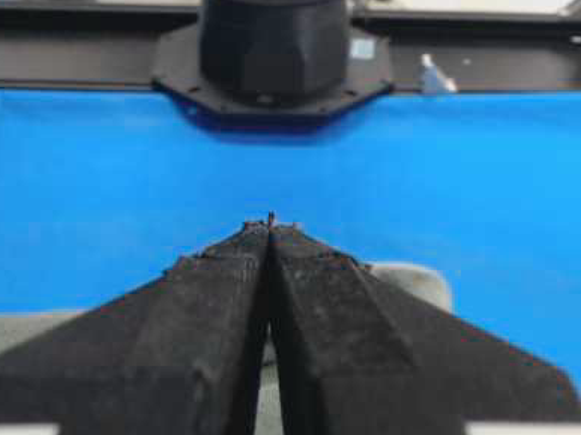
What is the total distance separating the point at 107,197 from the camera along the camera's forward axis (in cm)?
67.2

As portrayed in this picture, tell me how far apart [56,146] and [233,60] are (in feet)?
0.50

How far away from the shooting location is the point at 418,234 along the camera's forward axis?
25.30 inches

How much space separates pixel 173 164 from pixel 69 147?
0.09 meters

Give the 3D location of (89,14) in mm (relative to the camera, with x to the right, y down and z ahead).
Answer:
(-190, -193, 896)

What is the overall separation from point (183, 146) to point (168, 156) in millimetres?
18

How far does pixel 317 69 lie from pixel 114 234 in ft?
0.71

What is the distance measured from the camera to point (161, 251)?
61.7 cm

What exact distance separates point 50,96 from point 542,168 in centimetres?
39.7

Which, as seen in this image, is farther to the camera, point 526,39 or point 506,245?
point 526,39

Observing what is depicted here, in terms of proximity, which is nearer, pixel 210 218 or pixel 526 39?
pixel 210 218

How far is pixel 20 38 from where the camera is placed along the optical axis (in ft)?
2.90

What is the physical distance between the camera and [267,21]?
0.71m

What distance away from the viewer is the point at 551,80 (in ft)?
2.81

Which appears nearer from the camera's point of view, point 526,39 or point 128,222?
point 128,222

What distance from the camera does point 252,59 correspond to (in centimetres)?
73.1

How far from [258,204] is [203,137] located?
0.342 feet

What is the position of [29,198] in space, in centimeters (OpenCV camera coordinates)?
(-18.4, -1.3, 66.7)

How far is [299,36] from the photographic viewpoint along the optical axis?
72.0 centimetres

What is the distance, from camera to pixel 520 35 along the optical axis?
3.076 ft

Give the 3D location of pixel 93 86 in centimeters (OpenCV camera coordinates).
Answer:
(-16.5, -11.1, 79.8)
